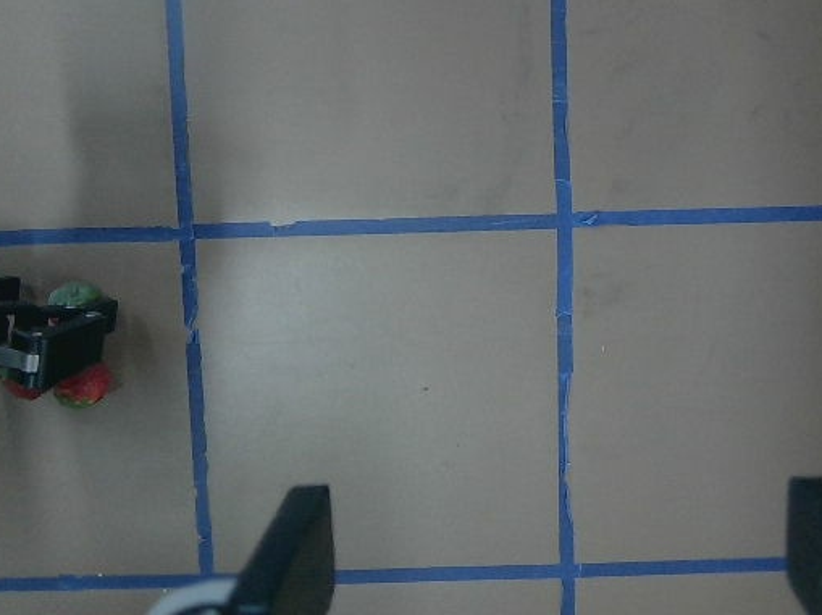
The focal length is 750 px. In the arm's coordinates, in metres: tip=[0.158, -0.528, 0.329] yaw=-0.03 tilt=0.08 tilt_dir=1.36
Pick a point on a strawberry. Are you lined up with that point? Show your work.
Strawberry: at (88, 388)
Going straight down, the gripper lands at: (515, 304)
Gap right in the picture ≈ -0.267 m
Gap up in the picture ≈ -0.044 m
Picture right, in the arm's axes = (cos(yaw), sin(yaw)) = (cos(-0.03), sin(-0.03)) = (1.000, -0.030)
Picture up, in the arm's axes = (-sin(yaw), cos(yaw)) = (0.030, 1.000)
Move = gap right × picture right + gap up × picture up = -0.267 × (1.000, -0.030) + (-0.044) × (0.030, 1.000) = (-0.268, -0.036) m
New position = tip + move = (0.158, -0.528) + (-0.268, -0.036) = (-0.110, -0.564) m
Length of the move = √((-0.268)² + (-0.036)²) = 0.270 m
Lined up (within 0.02 m)? 0.270 ≥ 0.02, so no
